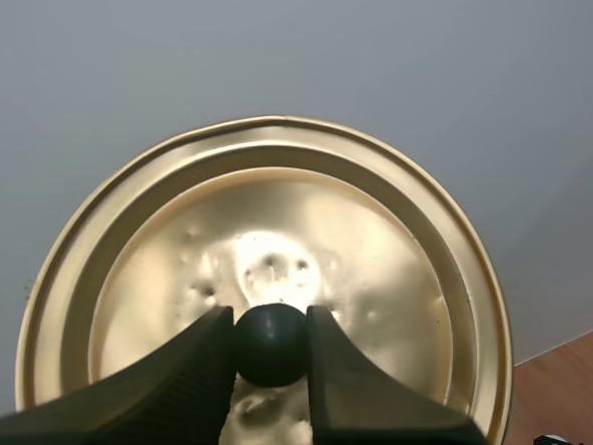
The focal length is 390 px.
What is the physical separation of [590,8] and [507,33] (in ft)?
0.216

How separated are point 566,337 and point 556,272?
0.485 feet

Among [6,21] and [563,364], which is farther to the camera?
[563,364]

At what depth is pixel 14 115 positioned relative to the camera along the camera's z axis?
0.248 metres

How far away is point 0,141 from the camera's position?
255 millimetres

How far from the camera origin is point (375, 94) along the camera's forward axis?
281mm

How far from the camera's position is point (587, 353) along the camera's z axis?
49.6cm

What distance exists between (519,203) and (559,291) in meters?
0.169

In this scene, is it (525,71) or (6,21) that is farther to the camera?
(525,71)

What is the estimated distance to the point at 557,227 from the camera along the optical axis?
0.392 meters

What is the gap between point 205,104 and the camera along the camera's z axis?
0.264m

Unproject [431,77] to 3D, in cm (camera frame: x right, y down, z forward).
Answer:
(9.9, -10.7, 28.2)

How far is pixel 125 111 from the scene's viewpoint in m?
0.258

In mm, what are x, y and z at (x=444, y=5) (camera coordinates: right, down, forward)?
(100, -147, 257)

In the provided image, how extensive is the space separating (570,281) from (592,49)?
272 millimetres

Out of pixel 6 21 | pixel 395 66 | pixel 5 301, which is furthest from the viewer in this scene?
pixel 5 301

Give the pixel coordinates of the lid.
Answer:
(276,227)

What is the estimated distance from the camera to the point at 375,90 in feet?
0.918
